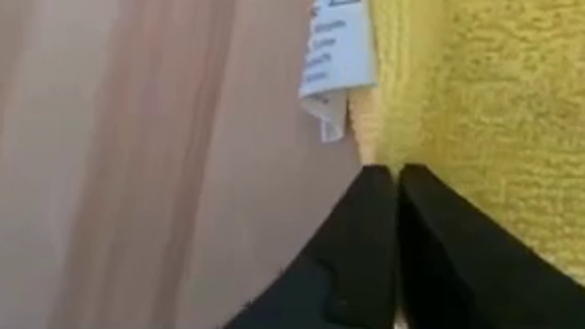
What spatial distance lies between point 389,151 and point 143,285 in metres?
0.043

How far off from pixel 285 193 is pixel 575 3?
67 millimetres

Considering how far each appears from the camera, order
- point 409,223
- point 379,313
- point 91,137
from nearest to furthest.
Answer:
point 379,313
point 409,223
point 91,137

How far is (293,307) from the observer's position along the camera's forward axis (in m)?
0.064

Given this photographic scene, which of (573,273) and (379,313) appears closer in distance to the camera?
(379,313)

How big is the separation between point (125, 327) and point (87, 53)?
4.5cm

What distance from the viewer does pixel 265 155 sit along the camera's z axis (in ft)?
0.329

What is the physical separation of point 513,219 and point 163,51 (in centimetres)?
6.6

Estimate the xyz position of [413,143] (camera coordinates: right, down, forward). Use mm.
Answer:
(21, -4, 114)

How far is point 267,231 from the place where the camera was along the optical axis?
9.8 centimetres

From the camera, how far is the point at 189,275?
0.101 meters

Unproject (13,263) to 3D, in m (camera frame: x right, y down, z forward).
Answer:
(-0.044, 0.015, 0.110)

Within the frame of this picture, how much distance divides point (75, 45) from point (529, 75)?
8.0 cm

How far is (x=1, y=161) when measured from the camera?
0.372 ft

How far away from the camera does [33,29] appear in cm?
11.8

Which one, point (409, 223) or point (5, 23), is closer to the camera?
point (409, 223)

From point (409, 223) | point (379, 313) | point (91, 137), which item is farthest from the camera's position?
point (91, 137)

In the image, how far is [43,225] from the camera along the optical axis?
0.109 meters

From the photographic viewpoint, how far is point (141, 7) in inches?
4.42

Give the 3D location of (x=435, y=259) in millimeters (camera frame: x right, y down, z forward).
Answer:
(17, 11, 80)

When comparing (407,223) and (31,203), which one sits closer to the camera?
(407,223)

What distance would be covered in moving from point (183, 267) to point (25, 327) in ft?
0.093

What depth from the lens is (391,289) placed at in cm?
6.8
